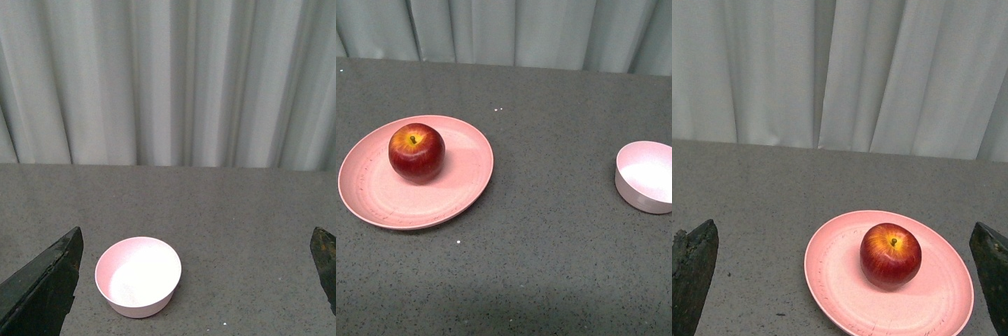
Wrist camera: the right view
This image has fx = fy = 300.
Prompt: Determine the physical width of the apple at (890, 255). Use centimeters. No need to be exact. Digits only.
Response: 8

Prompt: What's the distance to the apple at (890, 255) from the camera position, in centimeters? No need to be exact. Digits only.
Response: 37

